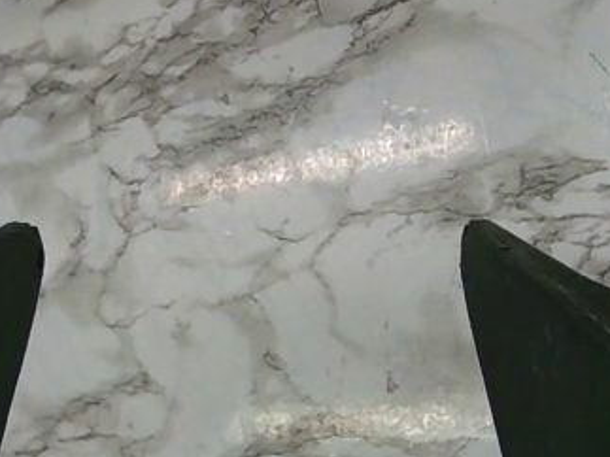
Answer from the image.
[request] How far is the spot at pixel 463,212 from where the picture was taken?
a. 379 millimeters
b. 706 millimeters
c. 1315 millimeters
d. 2451 millimeters
[reply] a. 379 millimeters
[request] In this picture, how far from the camera is the spot at pixel 558,142?
a. 653 millimeters
b. 197 millimeters
c. 358 millimeters
d. 108 millimeters
[reply] c. 358 millimeters
[request] Tell me how much more distant the spot at pixel 274,221 is than the spot at pixel 607,187.
a. 70 millimeters
b. 46 millimeters
[reply] a. 70 millimeters
[request] How far is the spot at pixel 607,187 from the spot at pixel 558,142?
a. 31 millimeters
b. 8 millimeters
c. 13 millimeters
d. 20 millimeters
[reply] a. 31 millimeters
[request] The spot at pixel 355,123 — depth?
a. 398 millimeters
b. 1531 millimeters
c. 781 millimeters
d. 3002 millimeters
[reply] a. 398 millimeters
